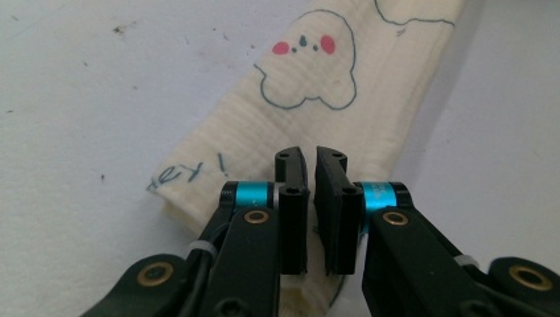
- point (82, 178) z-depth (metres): 0.118
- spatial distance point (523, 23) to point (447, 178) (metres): 0.131
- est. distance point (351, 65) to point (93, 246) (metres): 0.140
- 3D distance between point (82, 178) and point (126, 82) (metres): 0.052
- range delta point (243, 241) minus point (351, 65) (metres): -0.086
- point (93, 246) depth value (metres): 0.106
